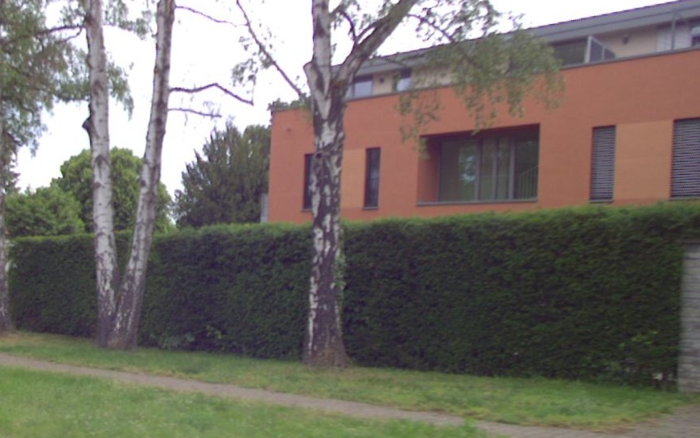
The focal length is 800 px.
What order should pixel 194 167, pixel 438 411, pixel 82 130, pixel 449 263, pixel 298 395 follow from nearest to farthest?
pixel 438 411, pixel 298 395, pixel 449 263, pixel 82 130, pixel 194 167

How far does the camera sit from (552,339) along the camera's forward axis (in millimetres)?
13063

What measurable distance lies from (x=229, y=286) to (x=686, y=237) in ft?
27.4

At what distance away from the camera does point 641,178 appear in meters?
25.4

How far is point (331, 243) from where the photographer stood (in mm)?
12977

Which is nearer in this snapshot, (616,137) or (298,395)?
(298,395)

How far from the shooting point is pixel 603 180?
26.1 m

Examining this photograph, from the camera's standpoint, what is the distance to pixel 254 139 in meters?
73.4

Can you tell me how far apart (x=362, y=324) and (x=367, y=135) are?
1641 centimetres

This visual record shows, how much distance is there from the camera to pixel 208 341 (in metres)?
17.3

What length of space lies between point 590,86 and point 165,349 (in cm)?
1553

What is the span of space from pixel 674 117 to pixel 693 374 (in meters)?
14.4

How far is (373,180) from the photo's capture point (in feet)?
100

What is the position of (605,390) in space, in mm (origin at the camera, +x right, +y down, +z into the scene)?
(3297, 2227, 11492)

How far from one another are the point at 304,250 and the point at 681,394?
6726 millimetres

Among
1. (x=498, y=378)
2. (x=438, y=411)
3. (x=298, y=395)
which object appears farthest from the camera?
(x=498, y=378)

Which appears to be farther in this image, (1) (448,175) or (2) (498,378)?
(1) (448,175)

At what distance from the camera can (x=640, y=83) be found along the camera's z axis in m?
25.7

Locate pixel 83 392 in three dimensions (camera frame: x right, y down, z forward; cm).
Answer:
(-309, 197, 890)

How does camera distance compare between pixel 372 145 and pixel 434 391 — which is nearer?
pixel 434 391

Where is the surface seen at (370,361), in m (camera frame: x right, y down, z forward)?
(0.33, 2.51, 14.78)

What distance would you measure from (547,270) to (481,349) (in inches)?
62.9

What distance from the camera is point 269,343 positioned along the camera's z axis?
16.1 meters
